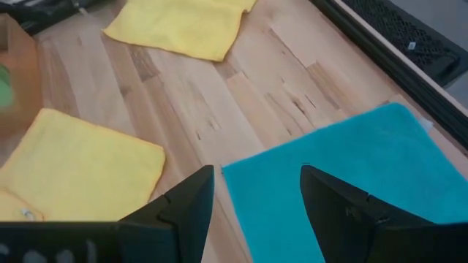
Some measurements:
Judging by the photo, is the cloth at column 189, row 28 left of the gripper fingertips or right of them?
Left.
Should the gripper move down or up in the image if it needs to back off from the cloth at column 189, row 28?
Down.
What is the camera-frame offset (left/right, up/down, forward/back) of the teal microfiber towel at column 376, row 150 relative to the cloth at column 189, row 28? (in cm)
Right: 28.8cm / down: 23.4cm / back: 14.4cm.
